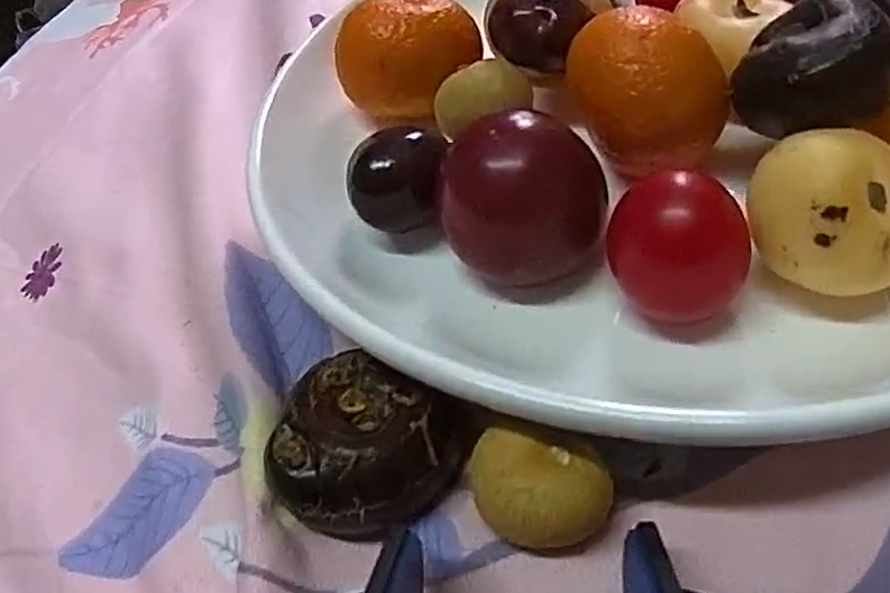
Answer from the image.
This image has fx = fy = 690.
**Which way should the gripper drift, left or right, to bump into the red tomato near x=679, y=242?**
Right.

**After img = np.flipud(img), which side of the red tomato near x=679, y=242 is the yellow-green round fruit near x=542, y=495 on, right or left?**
Left.

